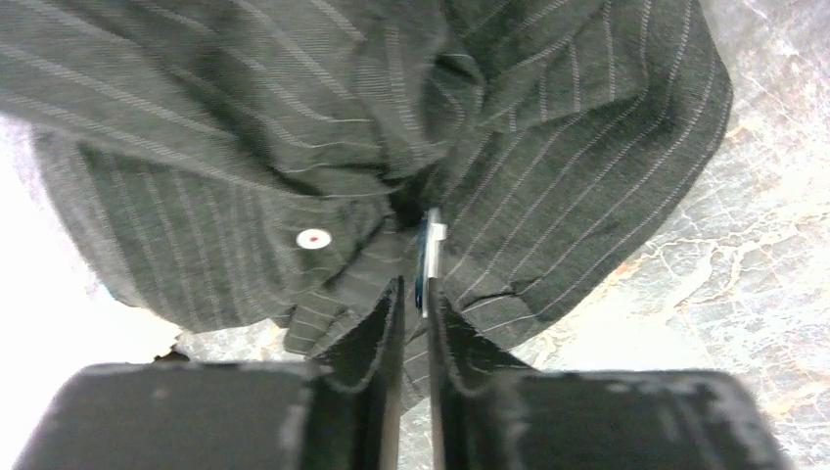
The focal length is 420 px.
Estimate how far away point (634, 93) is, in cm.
14.4
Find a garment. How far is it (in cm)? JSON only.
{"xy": [252, 121], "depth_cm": 10.5}
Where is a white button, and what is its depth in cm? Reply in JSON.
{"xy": [312, 239], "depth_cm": 16.0}
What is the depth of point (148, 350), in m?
0.343
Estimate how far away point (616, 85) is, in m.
0.147
